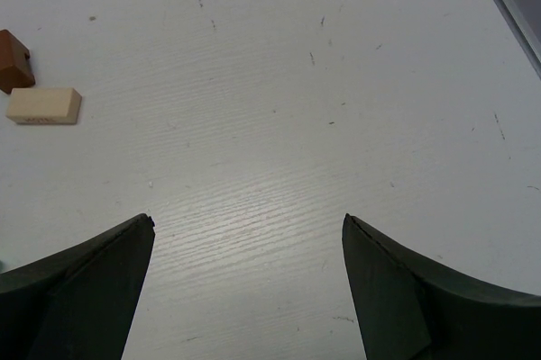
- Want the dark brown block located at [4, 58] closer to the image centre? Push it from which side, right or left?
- left
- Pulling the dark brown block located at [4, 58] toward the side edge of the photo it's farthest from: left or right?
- right
